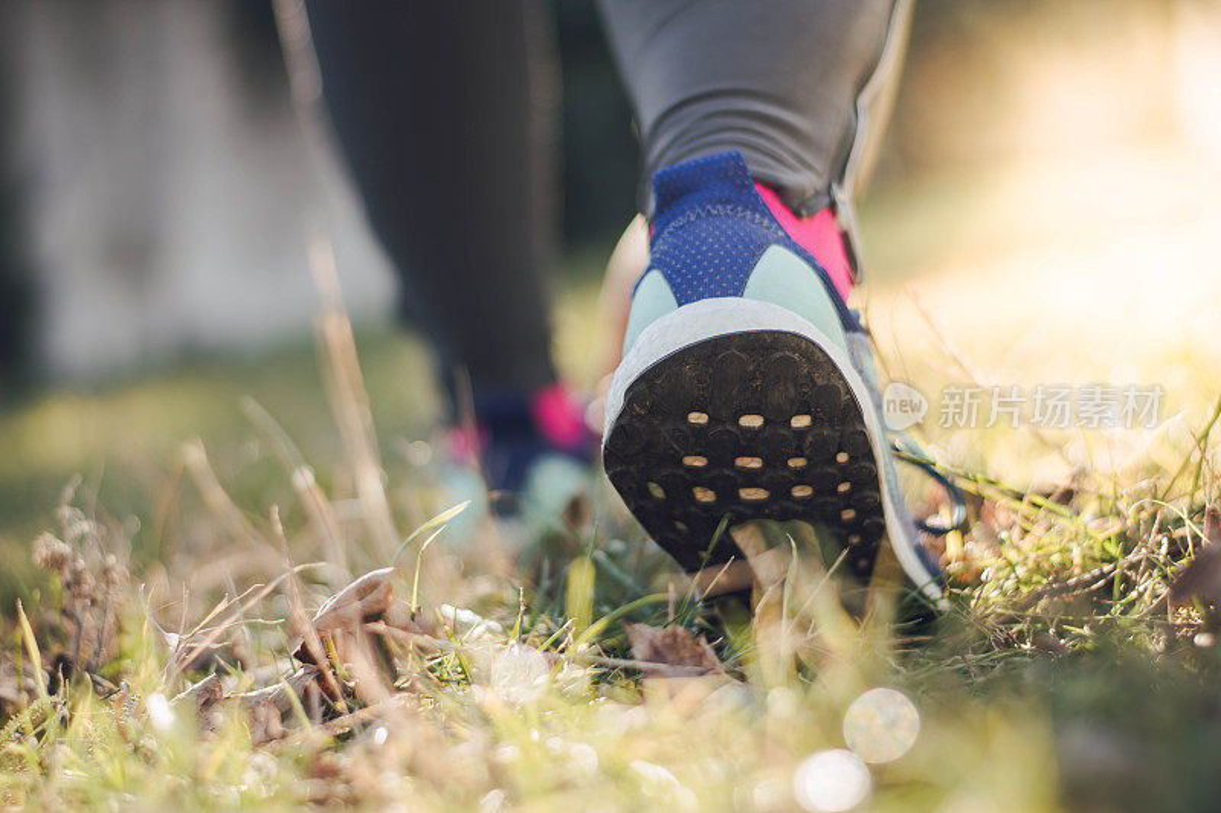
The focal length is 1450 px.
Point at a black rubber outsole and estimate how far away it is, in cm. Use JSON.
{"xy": [745, 447], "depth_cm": 44.0}
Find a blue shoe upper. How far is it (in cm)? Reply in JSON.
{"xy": [718, 231], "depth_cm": 46.9}
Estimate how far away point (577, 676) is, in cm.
44.6
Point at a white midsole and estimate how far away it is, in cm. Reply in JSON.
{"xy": [750, 322], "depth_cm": 43.3}
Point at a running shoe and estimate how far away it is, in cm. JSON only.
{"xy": [750, 388], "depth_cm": 43.4}
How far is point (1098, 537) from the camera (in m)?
0.466
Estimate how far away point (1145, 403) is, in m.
0.559
